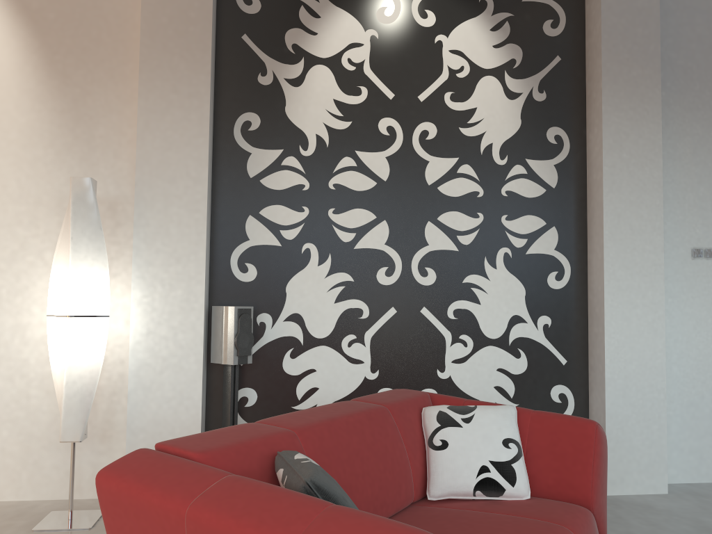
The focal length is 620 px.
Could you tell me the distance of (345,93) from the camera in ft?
12.7

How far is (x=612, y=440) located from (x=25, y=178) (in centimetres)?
382

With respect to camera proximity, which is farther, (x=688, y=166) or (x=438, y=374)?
(x=688, y=166)

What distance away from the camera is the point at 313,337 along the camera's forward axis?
375 cm

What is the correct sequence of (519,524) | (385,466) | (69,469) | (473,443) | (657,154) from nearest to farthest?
1. (519,524)
2. (385,466)
3. (473,443)
4. (69,469)
5. (657,154)

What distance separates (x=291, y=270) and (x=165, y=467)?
7.34ft

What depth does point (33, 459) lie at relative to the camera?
350cm

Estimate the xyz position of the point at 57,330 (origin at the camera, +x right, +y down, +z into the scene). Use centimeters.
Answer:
(-152, 32, 314)

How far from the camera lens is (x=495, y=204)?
3.94 metres

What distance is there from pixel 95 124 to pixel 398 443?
2.62 m

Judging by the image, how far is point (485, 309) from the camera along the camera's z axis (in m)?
3.89

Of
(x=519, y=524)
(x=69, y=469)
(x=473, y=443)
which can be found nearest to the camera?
(x=519, y=524)

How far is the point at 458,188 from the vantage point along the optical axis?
3.92 metres

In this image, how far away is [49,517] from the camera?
3.20 m

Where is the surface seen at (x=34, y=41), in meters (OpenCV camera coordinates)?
(-1.90, -1.33, 3.63)

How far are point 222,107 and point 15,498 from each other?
2551 mm

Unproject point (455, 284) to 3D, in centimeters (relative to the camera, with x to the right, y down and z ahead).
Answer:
(63, 11, 388)

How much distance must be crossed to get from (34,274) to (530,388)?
3070 mm

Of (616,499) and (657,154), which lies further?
(657,154)

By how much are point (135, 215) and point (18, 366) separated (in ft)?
3.61

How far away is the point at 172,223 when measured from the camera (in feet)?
11.4

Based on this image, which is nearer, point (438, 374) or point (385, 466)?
point (385, 466)

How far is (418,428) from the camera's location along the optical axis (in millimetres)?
2565
